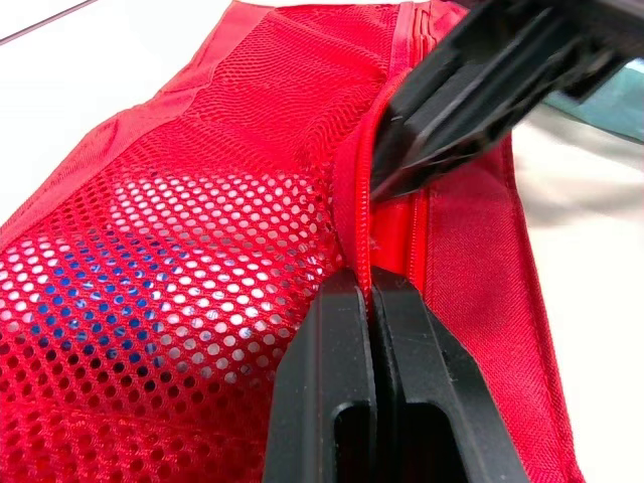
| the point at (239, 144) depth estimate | 14.1 cm. |
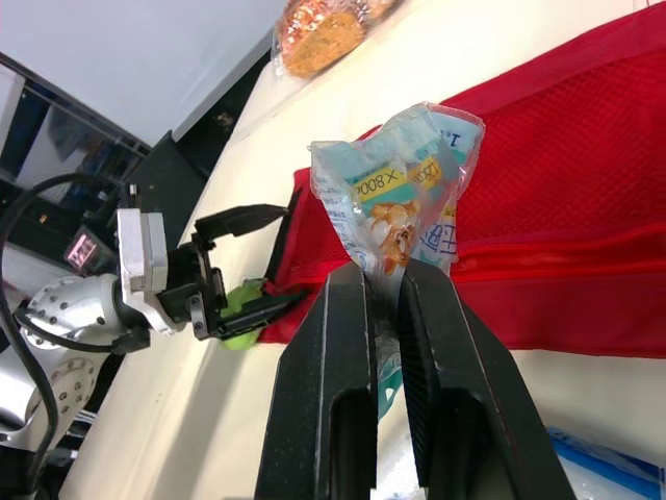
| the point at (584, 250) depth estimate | 16.6 cm. |
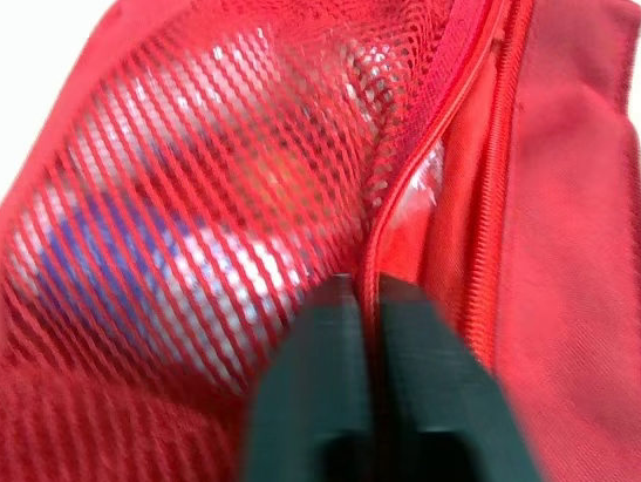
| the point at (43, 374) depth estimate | 9.1 cm. |
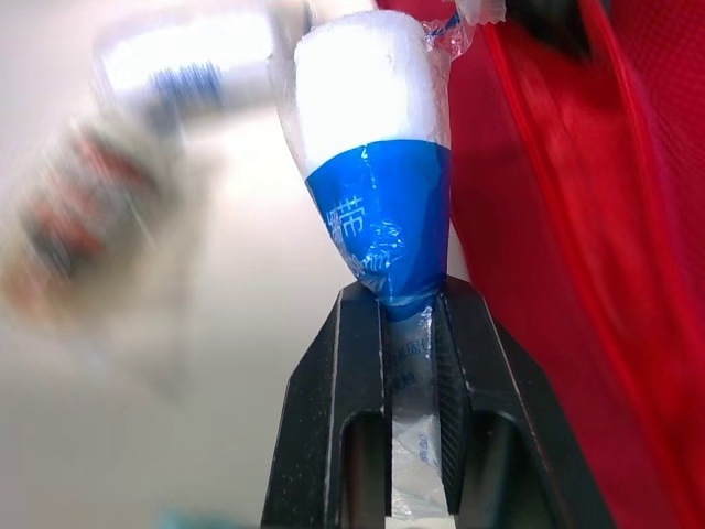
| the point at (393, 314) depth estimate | 7.9 cm. |
